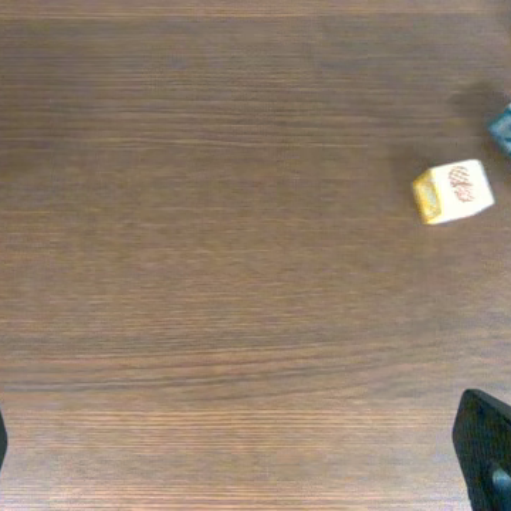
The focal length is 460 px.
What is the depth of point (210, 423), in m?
0.287
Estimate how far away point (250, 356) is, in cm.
29.5
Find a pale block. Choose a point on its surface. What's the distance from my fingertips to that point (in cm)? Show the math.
Where the fingertips would meet: pixel (227, 419), depth ≈ 9.5 cm
Pale block: pixel (453, 193), depth ≈ 28.2 cm
Ahead = object depth - fingertip depth = 28.2 - 9.5 = 18.7 cm
Right of the fingertips ≈ 13.7 cm
Down from the fingertips ≈ -7.3 cm
Total distance = sqrt(ahead^2 + right^2 + down^2) = sqrt(18.7^2 + 13.7^2 + (-7.3)^2) = 24.3 cm
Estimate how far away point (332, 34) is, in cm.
33.8
